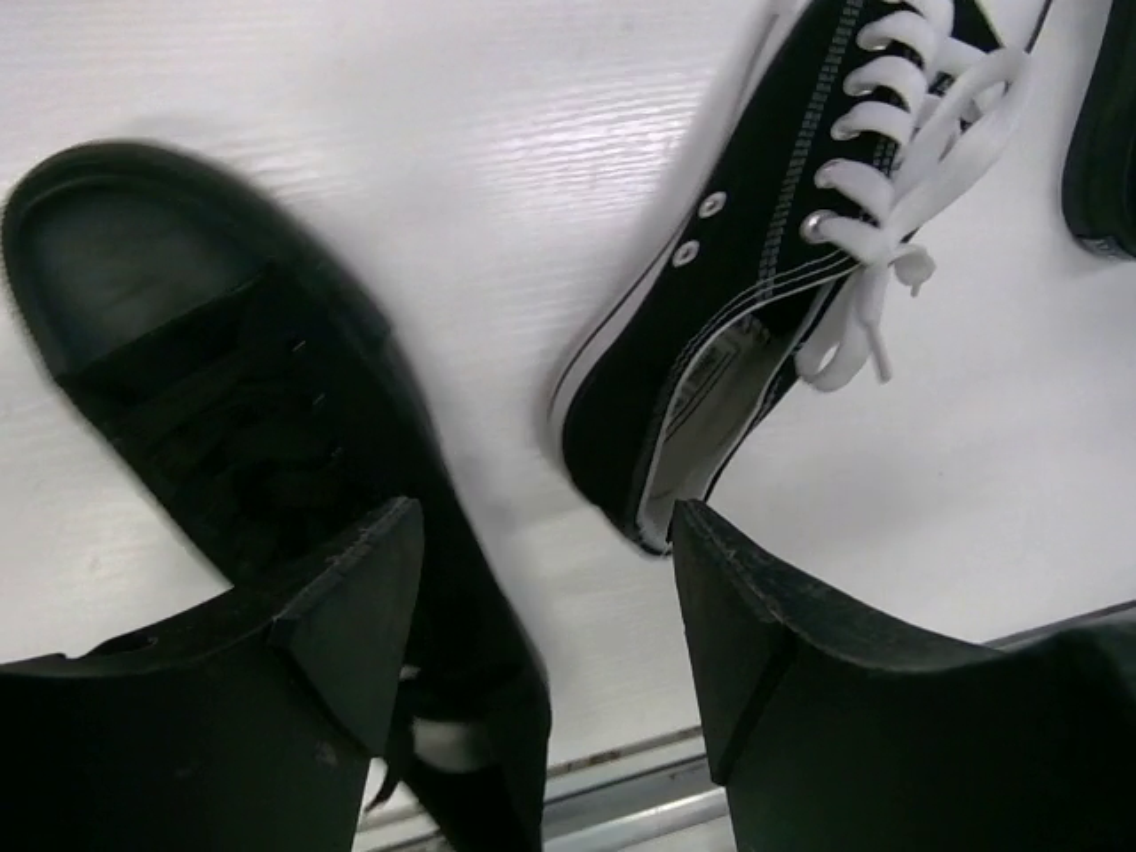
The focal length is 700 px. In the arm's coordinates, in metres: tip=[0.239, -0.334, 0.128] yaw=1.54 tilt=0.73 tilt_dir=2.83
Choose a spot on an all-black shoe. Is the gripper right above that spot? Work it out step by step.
All-black shoe: at (242, 373)
Going straight down, the gripper lands at: (481, 422)
Error right in the picture ≈ -0.071 m
Error up in the picture ≈ 0.026 m
Picture right, in the arm's axes = (cos(yaw), sin(yaw)) = (cos(1.54), sin(1.54)) = (0.031, 1.000)
Picture up, in the arm's axes = (-sin(yaw), cos(yaw)) = (-1.000, 0.031)
Move = error right * picture right + error up * picture up = -0.071 * (0.031, 1.000) + 0.026 * (-1.000, 0.031) = (-0.028, -0.070) m
Goal = tip + move = (0.239, -0.334) + (-0.028, -0.070) = (0.211, -0.404) m
Length of the move = sqrt((-0.028)^2 + (-0.070)^2) = 0.075 m
Lined up (within 0.02 m)? 0.075 >= 0.02, so no
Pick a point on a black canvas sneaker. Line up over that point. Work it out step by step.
Black canvas sneaker: at (881, 105)
Going straight down, the gripper lands at: (481, 422)
Error right in the picture ≈ 0.107 m
Error up in the picture ≈ 0.099 m
Picture right, in the arm's axes = (cos(yaw), sin(yaw)) = (cos(1.54), sin(1.54)) = (0.031, 1.000)
Picture up, in the arm's axes = (-sin(yaw), cos(yaw)) = (-1.000, 0.031)
Move = error right * picture right + error up * picture up = 0.107 * (0.031, 1.000) + 0.099 * (-1.000, 0.031) = (-0.096, 0.110) m
Goal = tip + move = (0.239, -0.334) + (-0.096, 0.110) = (0.143, -0.224) m
Length of the move = sqrt((-0.096)^2 + 0.110^2) = 0.146 m
Lined up before moving (within 0.02 m)? 0.146 >= 0.02, so no
